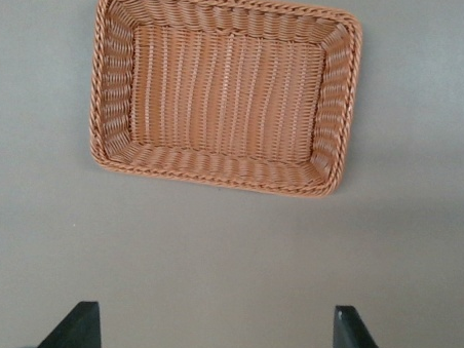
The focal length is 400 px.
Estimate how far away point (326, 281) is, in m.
0.63
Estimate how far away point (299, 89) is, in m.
0.57
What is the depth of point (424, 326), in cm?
63.8
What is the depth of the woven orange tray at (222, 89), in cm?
52.8
